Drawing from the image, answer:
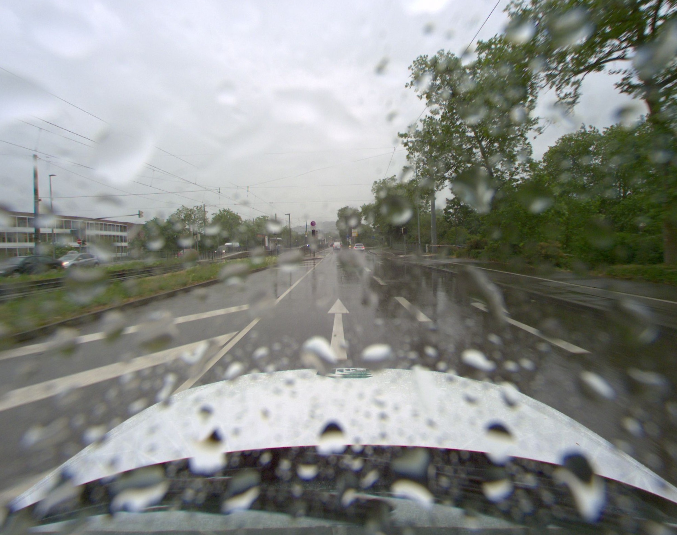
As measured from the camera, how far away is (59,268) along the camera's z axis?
59.2 ft

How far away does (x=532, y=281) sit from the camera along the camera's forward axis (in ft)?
36.7

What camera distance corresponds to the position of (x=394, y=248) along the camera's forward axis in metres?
62.2

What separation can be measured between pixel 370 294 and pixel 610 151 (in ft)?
32.2

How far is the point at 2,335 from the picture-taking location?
5504 mm

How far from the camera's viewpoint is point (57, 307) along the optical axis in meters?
7.30

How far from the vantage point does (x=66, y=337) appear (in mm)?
6176

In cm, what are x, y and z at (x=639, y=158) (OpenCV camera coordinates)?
(969, -348, 1054)

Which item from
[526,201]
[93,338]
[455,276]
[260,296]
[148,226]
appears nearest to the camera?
[93,338]

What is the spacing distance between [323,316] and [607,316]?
5.68 meters

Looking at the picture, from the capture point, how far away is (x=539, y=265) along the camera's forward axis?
15540mm

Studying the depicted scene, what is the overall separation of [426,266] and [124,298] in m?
15.6

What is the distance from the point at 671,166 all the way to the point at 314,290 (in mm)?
32111

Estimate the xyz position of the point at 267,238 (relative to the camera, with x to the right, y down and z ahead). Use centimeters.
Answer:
(-1598, -651, 7479)

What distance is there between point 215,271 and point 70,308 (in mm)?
8716

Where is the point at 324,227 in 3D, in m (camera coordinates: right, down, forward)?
(-1.59, -4.55, 37.89)

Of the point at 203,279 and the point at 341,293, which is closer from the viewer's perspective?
the point at 341,293

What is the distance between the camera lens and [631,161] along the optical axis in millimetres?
10687

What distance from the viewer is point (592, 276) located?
11.3m

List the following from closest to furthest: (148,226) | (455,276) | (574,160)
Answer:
(455,276) → (574,160) → (148,226)

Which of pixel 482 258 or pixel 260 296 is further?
pixel 482 258

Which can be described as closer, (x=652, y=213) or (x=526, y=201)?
(x=652, y=213)

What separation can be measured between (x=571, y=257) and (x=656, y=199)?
15.7 ft
